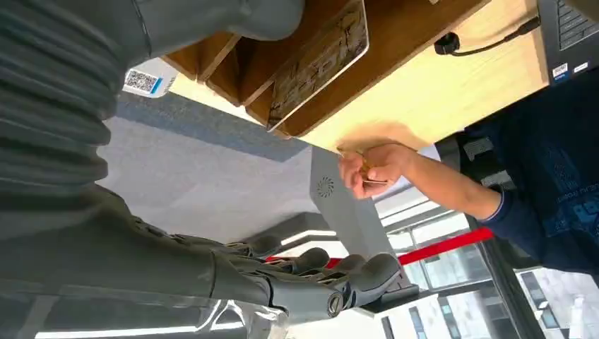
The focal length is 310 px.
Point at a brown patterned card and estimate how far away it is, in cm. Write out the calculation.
Position in the image: (322, 60)
Edge pixels: (269, 109), (366, 18)
Span in pixels = √((366 − 269)² + (109 − 18)²) = 133 px
Physical span ≈ 5.4 cm
Distance = focal length × physical span / span in pixels = 310 × 5.4 / 133 = 12.6 cm
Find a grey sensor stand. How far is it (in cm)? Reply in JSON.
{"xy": [340, 202], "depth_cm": 129.1}
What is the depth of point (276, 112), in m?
0.13
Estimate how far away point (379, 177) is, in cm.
48.8
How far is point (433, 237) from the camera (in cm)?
462.4
